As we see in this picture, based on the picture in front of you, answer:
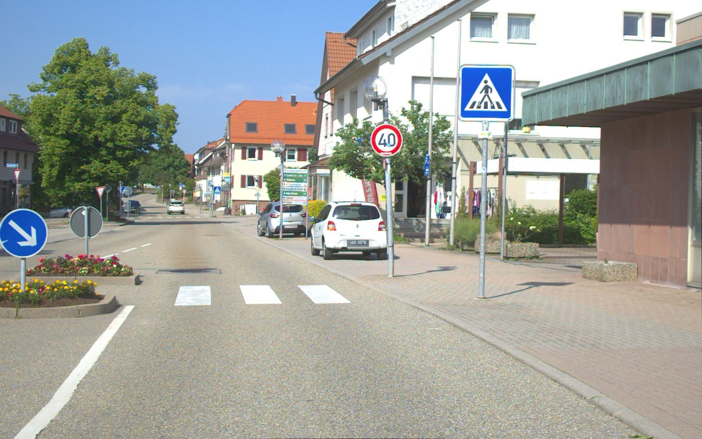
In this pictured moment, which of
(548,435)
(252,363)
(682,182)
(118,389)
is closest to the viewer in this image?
(548,435)

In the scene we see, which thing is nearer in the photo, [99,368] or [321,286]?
[99,368]

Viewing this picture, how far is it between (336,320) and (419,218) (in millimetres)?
31952

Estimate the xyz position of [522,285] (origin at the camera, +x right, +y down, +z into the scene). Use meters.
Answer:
(2.93, 1.19, 21.14)

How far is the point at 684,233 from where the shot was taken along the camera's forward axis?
804 inches

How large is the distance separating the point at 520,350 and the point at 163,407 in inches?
172

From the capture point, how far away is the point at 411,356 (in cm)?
1202

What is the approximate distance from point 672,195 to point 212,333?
9.96 metres

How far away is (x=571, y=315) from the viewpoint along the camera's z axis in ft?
52.2

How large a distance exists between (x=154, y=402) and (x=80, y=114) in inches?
2824

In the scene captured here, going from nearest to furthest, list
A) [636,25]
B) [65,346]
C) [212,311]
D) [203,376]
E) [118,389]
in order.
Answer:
1. [118,389]
2. [203,376]
3. [65,346]
4. [212,311]
5. [636,25]

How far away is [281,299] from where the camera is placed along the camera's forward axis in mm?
18845

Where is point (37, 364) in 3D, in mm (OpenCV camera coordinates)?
(-2814, 1337, 11316)

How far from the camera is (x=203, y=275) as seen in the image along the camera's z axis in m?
25.0

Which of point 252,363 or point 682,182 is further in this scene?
point 682,182

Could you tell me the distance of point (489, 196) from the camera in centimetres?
4673

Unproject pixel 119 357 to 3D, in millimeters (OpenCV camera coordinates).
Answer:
(-2191, 1347, 11942)

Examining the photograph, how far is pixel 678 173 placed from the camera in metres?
20.8

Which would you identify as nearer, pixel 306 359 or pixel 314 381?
pixel 314 381

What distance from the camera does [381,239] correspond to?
103 feet

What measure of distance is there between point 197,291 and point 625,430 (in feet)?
42.4

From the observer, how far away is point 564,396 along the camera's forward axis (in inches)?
381

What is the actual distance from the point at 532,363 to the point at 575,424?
2.82 metres
